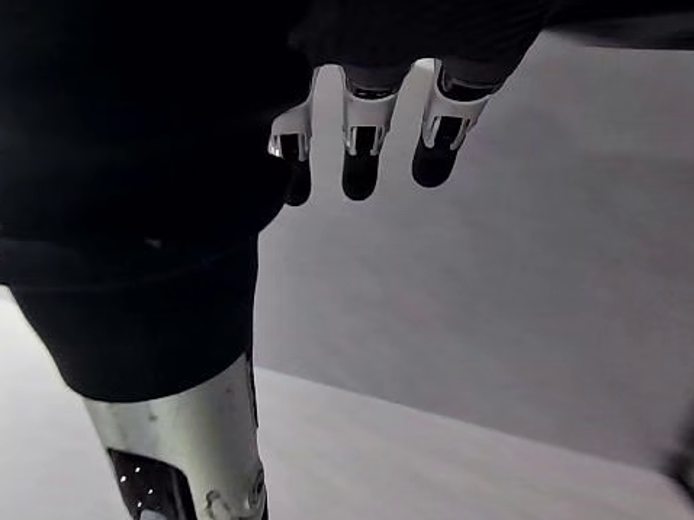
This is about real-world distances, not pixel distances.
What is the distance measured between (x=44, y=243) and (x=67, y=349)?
2.5cm

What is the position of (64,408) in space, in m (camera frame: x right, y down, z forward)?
(-0.657, 0.346, 0.940)

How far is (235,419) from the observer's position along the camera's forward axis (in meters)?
0.089

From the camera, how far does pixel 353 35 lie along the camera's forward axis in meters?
0.067

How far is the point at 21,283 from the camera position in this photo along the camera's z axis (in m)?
0.056

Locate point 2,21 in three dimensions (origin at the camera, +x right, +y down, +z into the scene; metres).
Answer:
(-0.035, -0.025, 0.042)

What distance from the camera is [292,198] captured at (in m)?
0.179

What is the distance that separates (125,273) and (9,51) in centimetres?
2.8

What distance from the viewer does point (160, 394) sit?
3.11 inches

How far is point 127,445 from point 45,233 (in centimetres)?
6.3

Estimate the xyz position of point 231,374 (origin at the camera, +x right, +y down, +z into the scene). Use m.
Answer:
(-0.025, 0.024, 0.091)

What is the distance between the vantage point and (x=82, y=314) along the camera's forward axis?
6.3 centimetres

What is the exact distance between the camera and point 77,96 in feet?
0.152

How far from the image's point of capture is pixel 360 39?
0.219 ft

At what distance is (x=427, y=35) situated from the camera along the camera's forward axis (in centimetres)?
6.7

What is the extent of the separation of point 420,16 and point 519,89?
1.085 meters

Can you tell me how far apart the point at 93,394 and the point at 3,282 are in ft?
0.101

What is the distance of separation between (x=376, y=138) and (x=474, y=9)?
0.439 ft
